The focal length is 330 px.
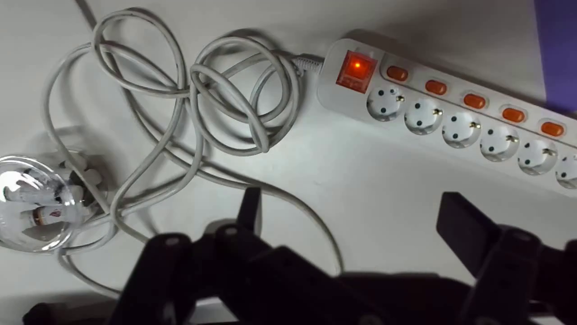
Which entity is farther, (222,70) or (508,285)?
(222,70)

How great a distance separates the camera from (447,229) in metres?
0.153

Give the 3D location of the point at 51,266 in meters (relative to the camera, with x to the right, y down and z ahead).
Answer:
(-0.352, 0.153, 0.489)

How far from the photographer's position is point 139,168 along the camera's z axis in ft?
1.251

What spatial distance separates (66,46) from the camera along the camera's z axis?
39.9cm

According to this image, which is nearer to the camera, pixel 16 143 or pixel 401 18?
pixel 401 18

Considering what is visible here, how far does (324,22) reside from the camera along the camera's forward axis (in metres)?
0.368

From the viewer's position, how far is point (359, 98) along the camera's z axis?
34.7 centimetres

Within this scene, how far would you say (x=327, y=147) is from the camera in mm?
405

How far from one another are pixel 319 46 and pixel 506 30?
0.654ft

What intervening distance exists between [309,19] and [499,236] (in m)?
0.317

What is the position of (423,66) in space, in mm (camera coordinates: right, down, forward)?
(136, -100, 338)

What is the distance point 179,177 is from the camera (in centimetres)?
43.2

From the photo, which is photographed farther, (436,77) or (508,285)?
(436,77)

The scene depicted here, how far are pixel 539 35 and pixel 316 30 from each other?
9.31 inches

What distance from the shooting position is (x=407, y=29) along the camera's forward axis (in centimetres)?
36.2

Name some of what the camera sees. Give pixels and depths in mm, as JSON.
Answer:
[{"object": "strip", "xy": [453, 102], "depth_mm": 343}]

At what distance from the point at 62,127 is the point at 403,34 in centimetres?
43.5
